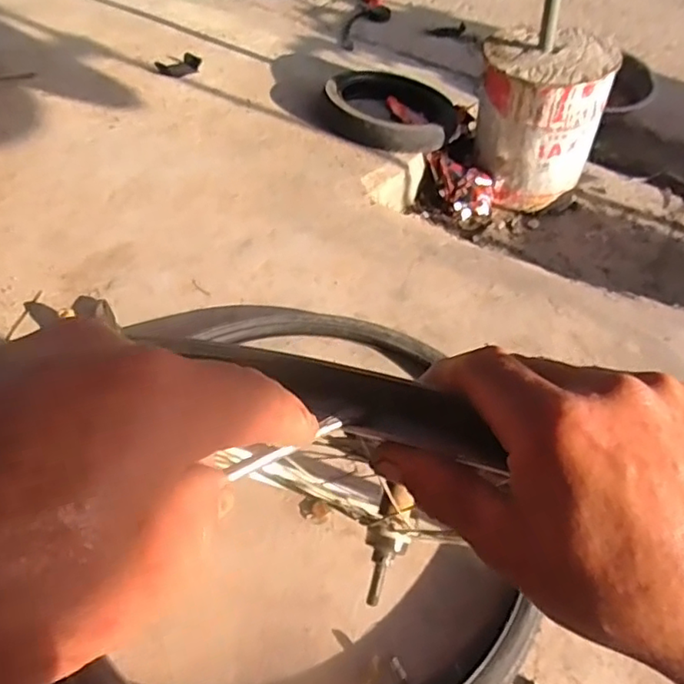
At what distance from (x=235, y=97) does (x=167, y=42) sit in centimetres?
41.1

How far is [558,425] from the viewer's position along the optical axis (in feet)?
0.629

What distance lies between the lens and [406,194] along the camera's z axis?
5.027 ft

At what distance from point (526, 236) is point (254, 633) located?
3.837 feet

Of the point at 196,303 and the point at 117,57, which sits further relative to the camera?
the point at 117,57

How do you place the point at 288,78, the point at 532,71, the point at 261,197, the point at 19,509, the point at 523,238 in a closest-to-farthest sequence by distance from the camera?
the point at 19,509, the point at 261,197, the point at 532,71, the point at 523,238, the point at 288,78

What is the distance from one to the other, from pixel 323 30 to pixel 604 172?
107.4 cm

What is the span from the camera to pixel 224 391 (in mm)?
156

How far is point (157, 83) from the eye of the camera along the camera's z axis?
151.7cm

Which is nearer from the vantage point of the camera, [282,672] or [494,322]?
[282,672]

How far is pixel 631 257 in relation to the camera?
151.5cm

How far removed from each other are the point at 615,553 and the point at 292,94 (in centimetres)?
164.4

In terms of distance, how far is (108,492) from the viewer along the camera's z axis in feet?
0.407

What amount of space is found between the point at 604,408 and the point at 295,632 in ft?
1.895

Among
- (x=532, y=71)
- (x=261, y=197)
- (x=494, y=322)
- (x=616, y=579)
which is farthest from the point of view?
(x=532, y=71)

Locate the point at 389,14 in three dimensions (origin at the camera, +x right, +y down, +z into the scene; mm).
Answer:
(175, -1214, 2251)

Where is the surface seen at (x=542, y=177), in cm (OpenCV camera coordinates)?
(49.5, -40.4, 149.2)

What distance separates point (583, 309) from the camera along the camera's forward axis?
3.395ft

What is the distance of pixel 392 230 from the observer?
1156 mm

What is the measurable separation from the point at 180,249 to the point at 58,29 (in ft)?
3.577

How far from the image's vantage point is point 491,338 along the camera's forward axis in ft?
3.098

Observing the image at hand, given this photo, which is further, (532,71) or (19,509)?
(532,71)

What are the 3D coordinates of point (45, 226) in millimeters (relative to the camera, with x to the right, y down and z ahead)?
(-536, -209, 1097)
